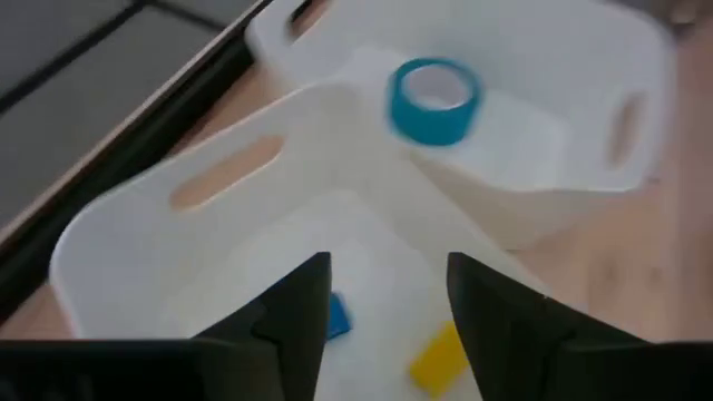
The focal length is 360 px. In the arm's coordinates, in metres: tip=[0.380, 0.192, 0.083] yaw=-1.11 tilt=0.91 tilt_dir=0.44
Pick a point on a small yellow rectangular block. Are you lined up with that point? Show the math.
Small yellow rectangular block: pixel (439, 363)
Where the gripper would land if lowered vertically: (375, 334)
Gap right in the image ≈ 0.027 m
Gap up in the image ≈ -0.017 m
Image right, in the arm's axes = (cos(yaw), sin(yaw)) = (cos(-1.11), sin(-1.11)) = (0.445, -0.896)
Image up, in the arm's axes = (-sin(yaw), cos(yaw)) = (0.896, 0.445)
Move = gap right × image right + gap up × image up = 0.027 × (0.445, -0.896) + (-0.017) × (0.896, 0.445) = (-0.003, -0.032) m
Target = tip + move = (0.380, 0.192) + (-0.003, -0.032) = (0.377, 0.160) m
Length of the move = √((-0.003)² + (-0.032)²) = 0.032 m
Lined up (within 0.02 m)? 0.032 ≥ 0.02, so no
